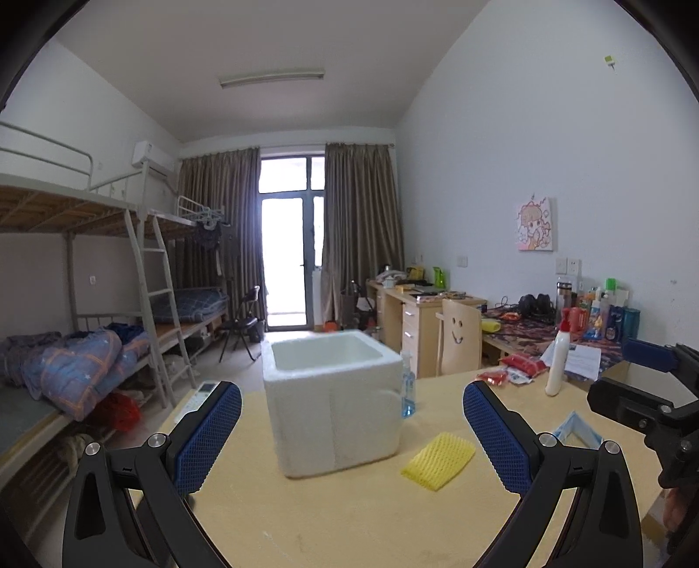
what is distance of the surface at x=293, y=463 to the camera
About 11.9 inches.
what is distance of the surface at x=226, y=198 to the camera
About 130.1 inches.
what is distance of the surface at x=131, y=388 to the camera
About 61.2 inches.
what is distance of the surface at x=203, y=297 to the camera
About 119.9 inches.
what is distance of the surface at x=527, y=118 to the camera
About 41.6 inches.
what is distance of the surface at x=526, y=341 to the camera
About 33.2 inches.
